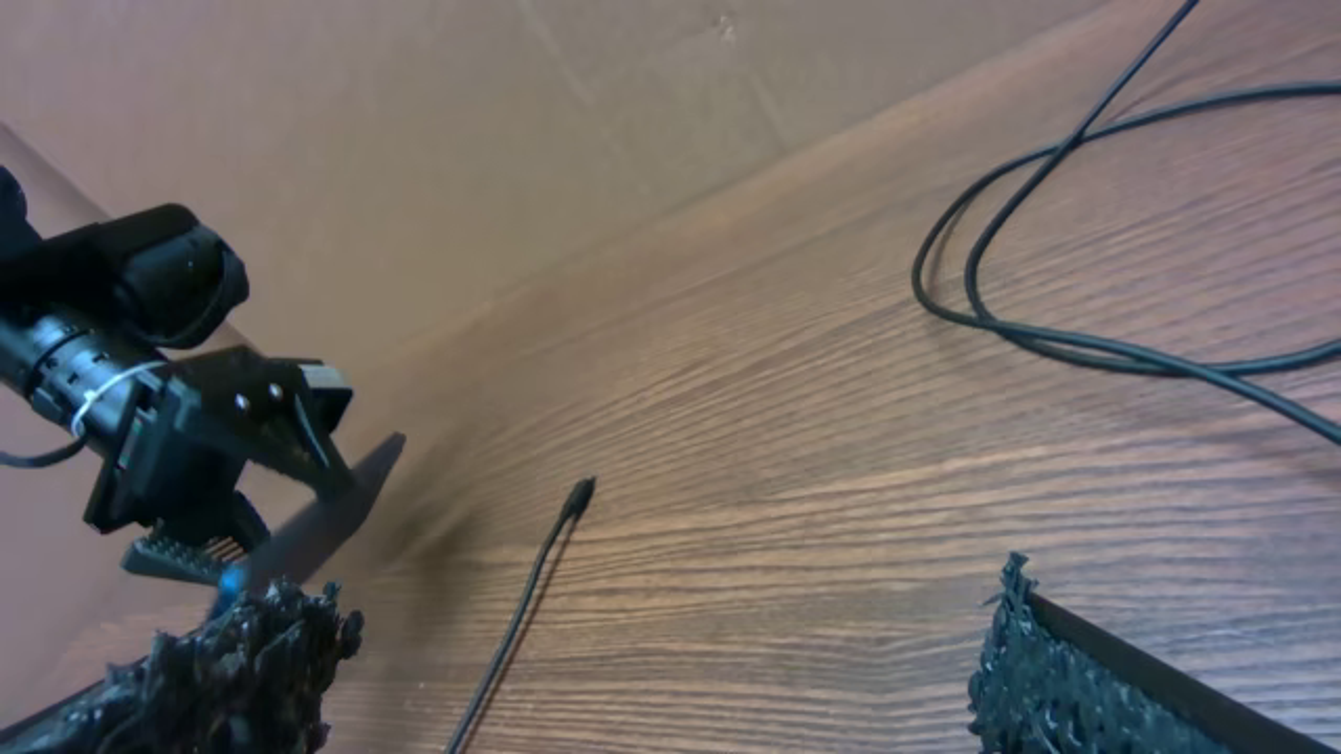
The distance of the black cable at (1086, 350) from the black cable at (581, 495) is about 26.1 cm.
